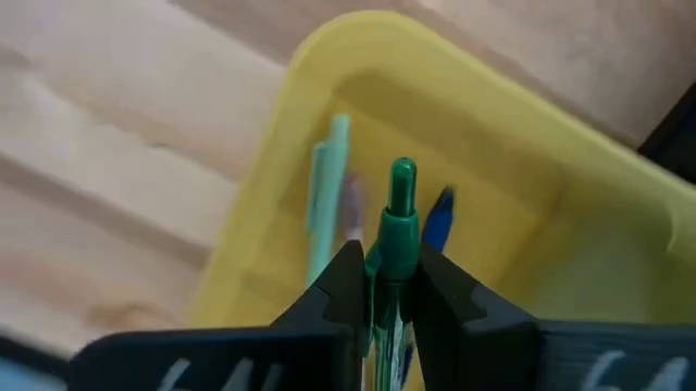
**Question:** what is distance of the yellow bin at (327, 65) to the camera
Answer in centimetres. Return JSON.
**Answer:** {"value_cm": 13.4}

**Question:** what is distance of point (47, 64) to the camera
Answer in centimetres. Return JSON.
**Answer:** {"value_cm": 13.5}

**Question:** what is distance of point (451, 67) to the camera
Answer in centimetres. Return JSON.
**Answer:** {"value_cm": 13.5}

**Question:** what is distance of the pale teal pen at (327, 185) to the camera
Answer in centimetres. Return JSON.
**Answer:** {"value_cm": 14.4}

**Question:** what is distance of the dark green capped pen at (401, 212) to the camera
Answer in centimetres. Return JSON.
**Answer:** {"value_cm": 8.1}

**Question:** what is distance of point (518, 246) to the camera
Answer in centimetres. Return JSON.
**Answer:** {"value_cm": 16.3}

